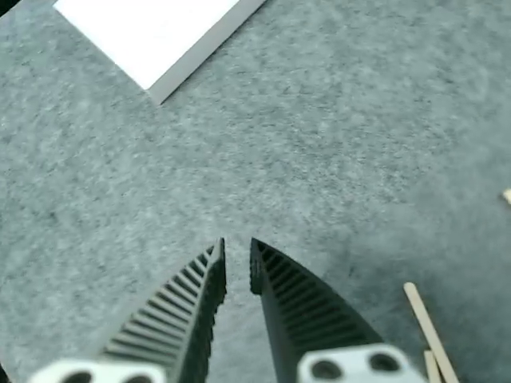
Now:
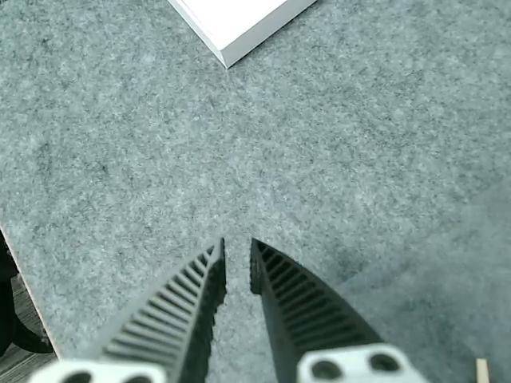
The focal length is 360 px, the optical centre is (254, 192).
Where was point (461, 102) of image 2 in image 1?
[378, 108]
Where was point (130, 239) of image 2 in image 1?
[85, 281]
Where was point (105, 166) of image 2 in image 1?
[54, 213]
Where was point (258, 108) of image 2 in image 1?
[193, 138]
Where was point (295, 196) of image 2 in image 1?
[238, 217]
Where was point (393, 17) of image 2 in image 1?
[307, 36]
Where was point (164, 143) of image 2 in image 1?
[108, 183]
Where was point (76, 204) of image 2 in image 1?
[29, 254]
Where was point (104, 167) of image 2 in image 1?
[52, 214]
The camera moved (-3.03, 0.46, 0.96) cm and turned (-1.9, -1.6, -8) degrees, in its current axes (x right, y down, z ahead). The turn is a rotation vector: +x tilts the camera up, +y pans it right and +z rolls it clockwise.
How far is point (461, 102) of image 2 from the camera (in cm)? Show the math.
Same point in image 1: (378, 108)
Lens distortion: small
With the camera's turn undone = (378, 108) rotated by (1.9, 1.6, 8) degrees = (402, 114)
Shift in x = 402 − 461 = -59 px
Pixels from centre = 402 − 254 = 148 px
Depth = (focal length × move right − pixels from centre × move ahead) ÷ shift = (360 × (-3.03) − 148 × 0.96) ÷ (-59) = (-1090.8 − 142.08) ÷ (-59) = -1232.88 ÷ (-59) = 20.9 cm
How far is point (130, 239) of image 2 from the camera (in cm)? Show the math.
Same point in image 1: (85, 281)
Lens distortion: small
With the camera's turn undone = (85, 281) rotated by (1.9, 1.6, 8) degrees = (88, 244)
Shift in x = 88 − 130 = -42 px
Pixels from centre = 88 − 254 = -166 px
Depth = (focal length × move right − pixels from centre × move ahead) ÷ shift = (360 × (-3.03) − (-166) × 0.96) ÷ (-42) = (-1090.8 − (-159.36)) ÷ (-42) = -931.44 ÷ (-42) = 22.2 cm
